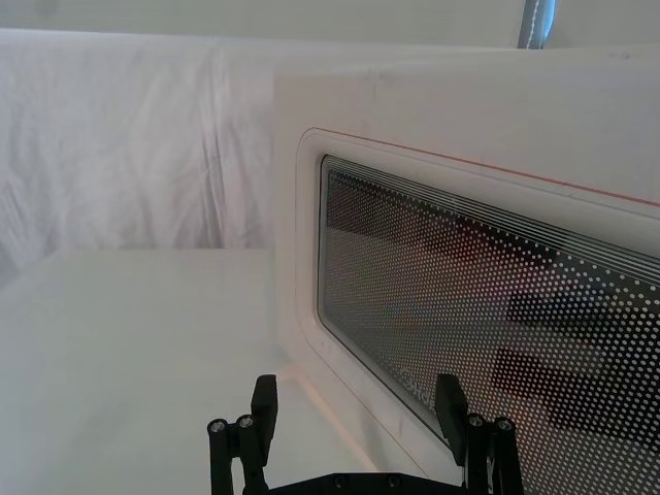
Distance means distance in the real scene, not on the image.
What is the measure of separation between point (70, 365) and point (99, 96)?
16.07 inches

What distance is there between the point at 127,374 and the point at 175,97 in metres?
0.42

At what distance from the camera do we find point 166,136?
61.9cm

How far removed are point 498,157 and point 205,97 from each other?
54.6 centimetres

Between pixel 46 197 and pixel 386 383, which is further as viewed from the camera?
pixel 46 197

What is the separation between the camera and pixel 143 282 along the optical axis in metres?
0.51

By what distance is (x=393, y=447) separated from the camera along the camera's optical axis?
0.24 metres

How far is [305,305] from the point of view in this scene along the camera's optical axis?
315mm

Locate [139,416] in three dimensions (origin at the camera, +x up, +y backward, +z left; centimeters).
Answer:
(-13.1, -31.5, 15.0)

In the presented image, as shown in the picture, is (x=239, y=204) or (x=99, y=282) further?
(x=239, y=204)

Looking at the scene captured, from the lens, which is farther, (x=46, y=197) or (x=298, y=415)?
(x=46, y=197)

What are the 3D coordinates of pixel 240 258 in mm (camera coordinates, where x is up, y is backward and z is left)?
(-15, -589, 132)

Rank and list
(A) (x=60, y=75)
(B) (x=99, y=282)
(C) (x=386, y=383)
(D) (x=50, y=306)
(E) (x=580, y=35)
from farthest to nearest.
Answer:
(E) (x=580, y=35), (A) (x=60, y=75), (B) (x=99, y=282), (D) (x=50, y=306), (C) (x=386, y=383)

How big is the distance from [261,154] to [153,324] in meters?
0.32

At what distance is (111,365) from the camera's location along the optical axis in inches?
14.52

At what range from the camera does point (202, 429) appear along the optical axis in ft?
1.00

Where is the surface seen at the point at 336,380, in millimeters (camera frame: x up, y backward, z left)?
(-94, -291, -3)

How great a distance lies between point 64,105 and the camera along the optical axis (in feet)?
1.93

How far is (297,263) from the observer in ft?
1.03

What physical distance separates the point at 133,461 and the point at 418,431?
0.20 m

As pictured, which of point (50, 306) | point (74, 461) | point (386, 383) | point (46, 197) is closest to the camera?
point (386, 383)

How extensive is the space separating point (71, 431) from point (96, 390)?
0.04 m

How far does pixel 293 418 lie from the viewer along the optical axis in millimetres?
316
